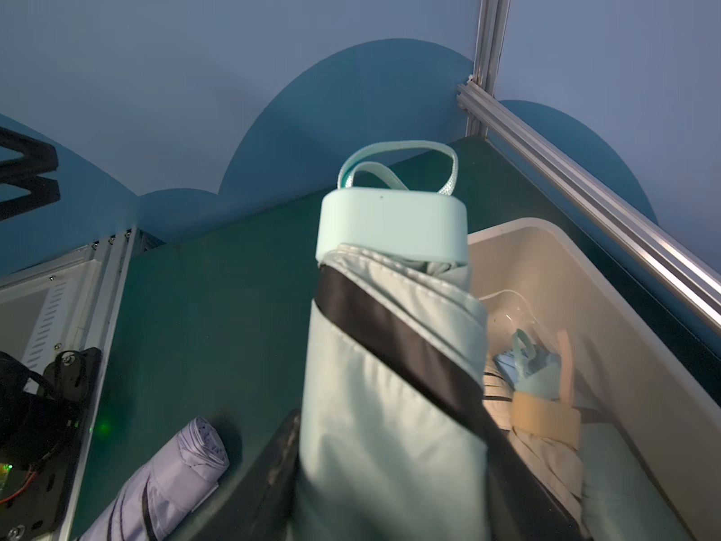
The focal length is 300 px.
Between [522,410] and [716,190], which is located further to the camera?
[716,190]

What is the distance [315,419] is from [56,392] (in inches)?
20.14

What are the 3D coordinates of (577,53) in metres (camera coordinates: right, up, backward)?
(0.289, 0.268, -0.376)

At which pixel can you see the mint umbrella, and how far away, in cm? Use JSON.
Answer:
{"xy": [391, 375], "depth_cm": 7.3}

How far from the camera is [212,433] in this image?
1.175 feet

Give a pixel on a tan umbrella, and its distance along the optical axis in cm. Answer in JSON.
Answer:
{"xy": [545, 417], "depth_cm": 21.8}

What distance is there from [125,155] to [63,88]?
0.100 m

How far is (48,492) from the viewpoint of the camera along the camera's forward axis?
0.360 m

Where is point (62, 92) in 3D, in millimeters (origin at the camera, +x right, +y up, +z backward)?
(-392, 219, -408)

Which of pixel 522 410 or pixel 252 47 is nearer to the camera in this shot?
pixel 522 410

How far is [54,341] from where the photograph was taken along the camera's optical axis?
494 mm

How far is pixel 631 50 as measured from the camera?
1.039 ft

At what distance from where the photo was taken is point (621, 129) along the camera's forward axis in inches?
14.02

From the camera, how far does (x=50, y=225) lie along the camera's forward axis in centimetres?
54.5

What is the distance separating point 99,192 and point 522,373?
26.49 inches

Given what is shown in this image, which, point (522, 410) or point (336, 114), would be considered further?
point (336, 114)

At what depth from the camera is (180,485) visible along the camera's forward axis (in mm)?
322

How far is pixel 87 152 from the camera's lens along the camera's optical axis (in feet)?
1.545

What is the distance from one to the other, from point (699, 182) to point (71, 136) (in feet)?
2.603
